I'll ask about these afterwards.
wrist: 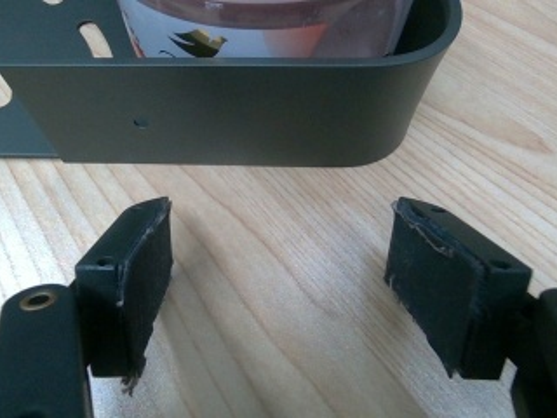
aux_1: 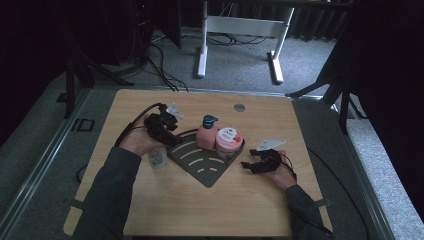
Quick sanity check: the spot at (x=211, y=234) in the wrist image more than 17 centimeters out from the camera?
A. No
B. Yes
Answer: A
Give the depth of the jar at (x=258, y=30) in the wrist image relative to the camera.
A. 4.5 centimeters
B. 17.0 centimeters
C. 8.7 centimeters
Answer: C
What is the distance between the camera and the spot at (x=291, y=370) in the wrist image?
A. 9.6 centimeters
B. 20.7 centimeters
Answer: A
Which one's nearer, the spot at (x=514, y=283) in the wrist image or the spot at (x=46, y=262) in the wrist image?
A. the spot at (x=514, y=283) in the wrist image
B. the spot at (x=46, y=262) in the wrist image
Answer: A
